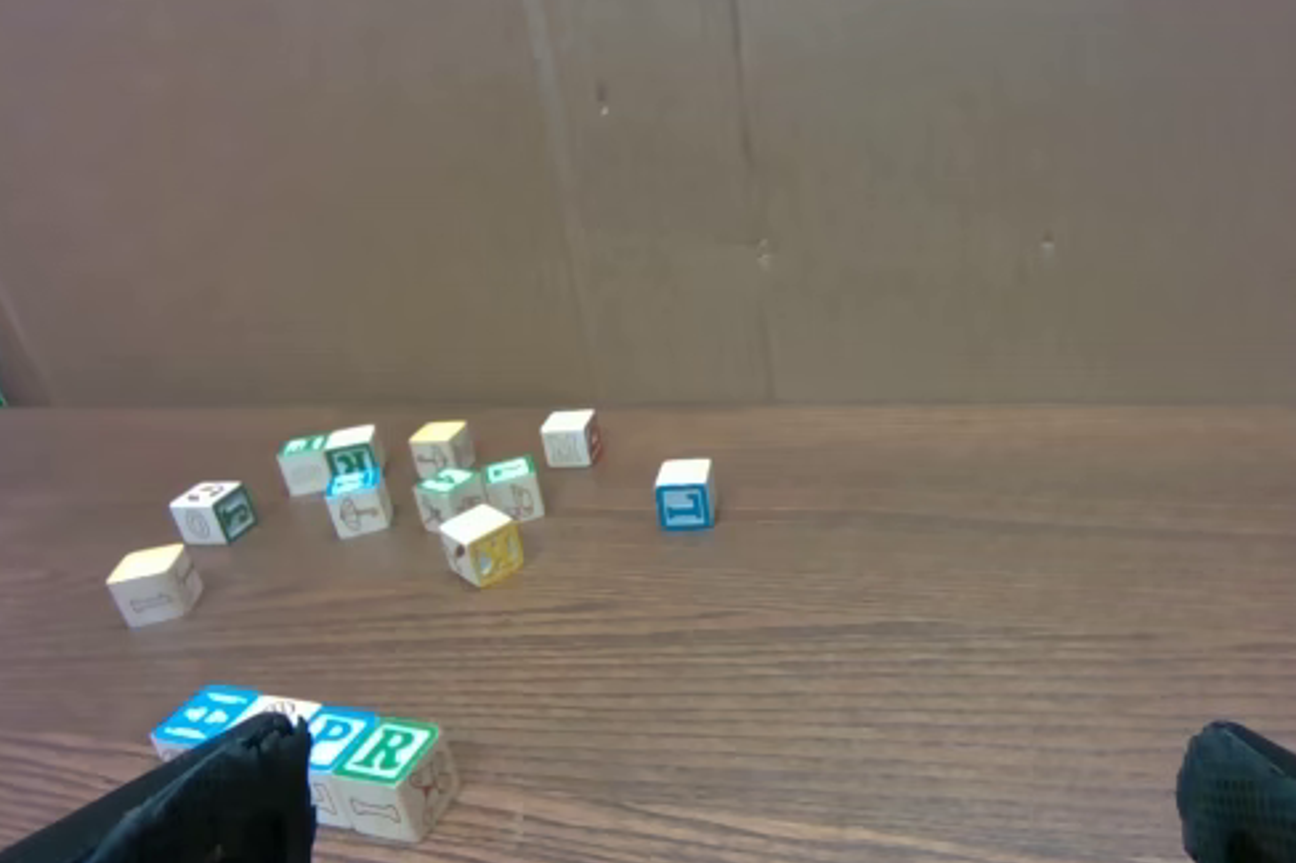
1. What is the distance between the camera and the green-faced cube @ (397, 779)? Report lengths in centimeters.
30.6 centimeters
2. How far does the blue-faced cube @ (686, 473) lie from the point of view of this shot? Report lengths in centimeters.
49.6 centimeters
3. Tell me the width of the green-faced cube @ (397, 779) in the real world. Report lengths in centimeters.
4.5 centimeters
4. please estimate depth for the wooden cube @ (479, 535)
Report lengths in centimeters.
45.8 centimeters
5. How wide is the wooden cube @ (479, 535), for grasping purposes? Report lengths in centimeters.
3.8 centimeters
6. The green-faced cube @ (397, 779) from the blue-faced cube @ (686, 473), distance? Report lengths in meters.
0.232 meters
